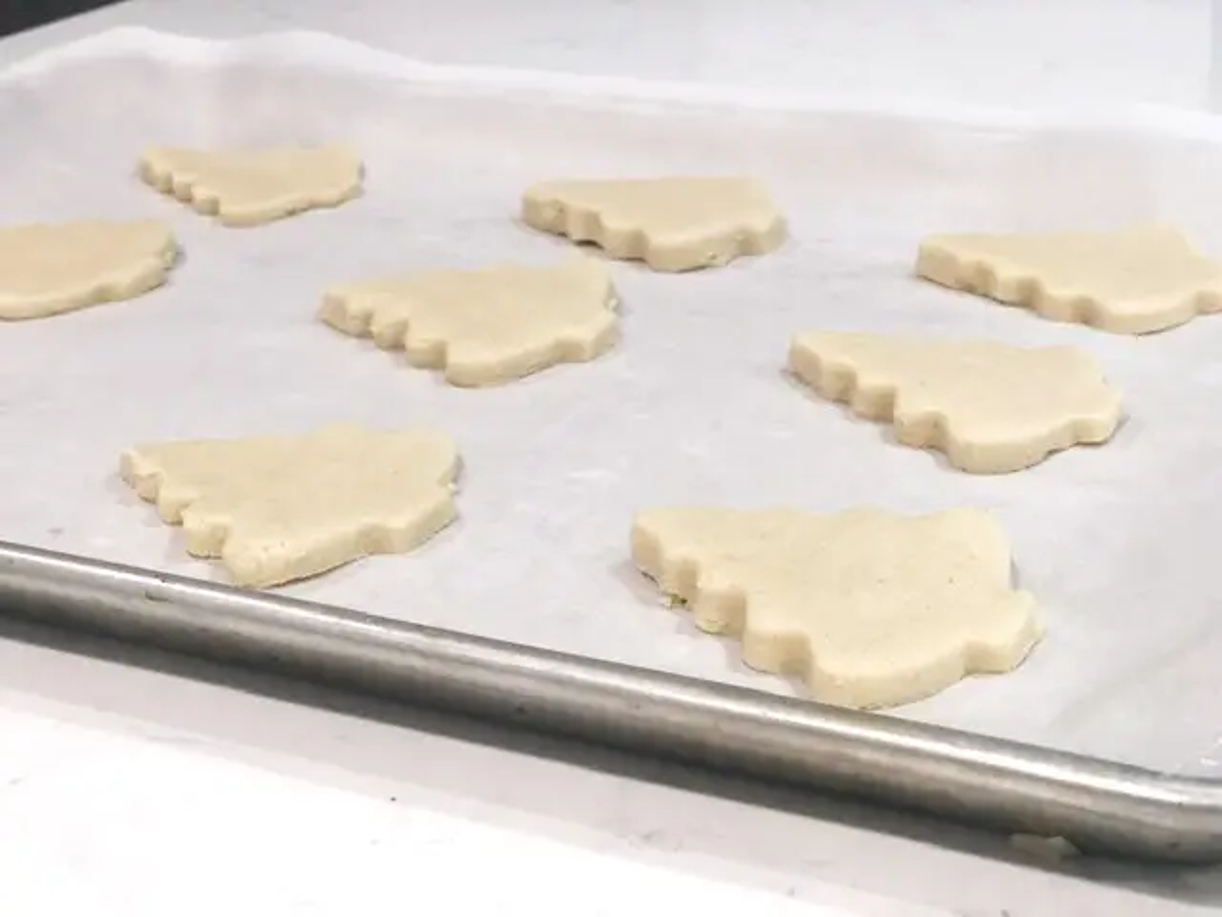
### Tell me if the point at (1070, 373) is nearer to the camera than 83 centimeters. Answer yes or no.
Yes

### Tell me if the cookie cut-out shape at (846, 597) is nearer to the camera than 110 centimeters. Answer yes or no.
Yes

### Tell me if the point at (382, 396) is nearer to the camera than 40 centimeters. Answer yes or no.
No

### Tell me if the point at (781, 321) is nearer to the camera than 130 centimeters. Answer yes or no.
Yes

